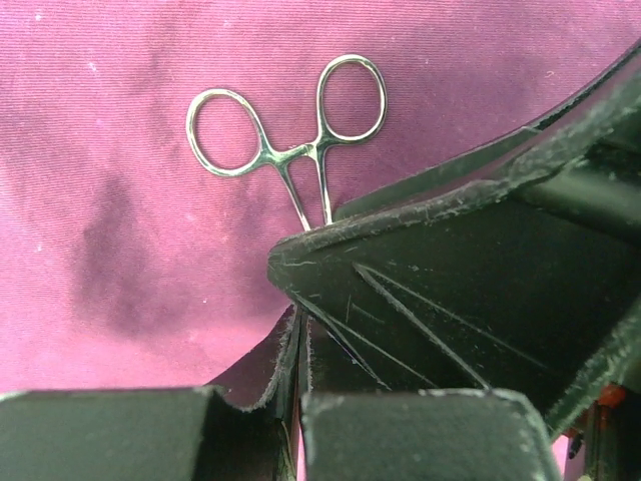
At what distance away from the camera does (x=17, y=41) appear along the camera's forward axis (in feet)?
0.350

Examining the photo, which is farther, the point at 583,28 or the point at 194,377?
the point at 194,377

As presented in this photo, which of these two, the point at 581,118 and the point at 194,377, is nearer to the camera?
the point at 581,118

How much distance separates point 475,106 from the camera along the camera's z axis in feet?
0.456

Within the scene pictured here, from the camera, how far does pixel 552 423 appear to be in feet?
0.210

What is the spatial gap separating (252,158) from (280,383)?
8.1cm

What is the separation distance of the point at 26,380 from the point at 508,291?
179 mm

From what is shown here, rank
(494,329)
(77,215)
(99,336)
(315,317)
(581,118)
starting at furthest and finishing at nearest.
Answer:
(99,336) → (77,215) → (315,317) → (494,329) → (581,118)

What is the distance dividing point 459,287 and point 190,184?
0.313ft

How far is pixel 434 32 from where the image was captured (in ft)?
0.411

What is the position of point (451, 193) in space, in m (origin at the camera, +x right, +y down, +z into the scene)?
(0.022, -0.009, 0.068)

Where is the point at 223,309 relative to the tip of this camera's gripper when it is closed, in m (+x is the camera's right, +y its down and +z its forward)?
(-0.033, 0.002, 0.008)

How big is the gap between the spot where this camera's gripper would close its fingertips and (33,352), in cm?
10.6

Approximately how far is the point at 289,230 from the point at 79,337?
0.091 meters

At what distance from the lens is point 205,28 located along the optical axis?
0.373ft

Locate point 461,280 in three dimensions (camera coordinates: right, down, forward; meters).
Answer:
(0.027, 0.007, 0.078)

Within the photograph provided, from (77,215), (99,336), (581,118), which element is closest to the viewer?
(581,118)

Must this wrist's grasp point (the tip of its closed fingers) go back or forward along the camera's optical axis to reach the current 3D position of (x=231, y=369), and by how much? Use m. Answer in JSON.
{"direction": "back", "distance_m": 0.062}

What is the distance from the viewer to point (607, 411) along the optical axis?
78 millimetres

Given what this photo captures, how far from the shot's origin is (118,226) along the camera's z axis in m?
0.134

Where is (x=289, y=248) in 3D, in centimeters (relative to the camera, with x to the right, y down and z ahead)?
(-1.0, 0.1, 10.8)

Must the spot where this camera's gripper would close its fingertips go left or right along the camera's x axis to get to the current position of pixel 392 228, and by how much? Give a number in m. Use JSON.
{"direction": "right", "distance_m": 0.022}

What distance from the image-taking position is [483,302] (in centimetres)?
7.6

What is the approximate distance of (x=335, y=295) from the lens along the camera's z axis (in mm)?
101

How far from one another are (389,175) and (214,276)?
2.99 inches
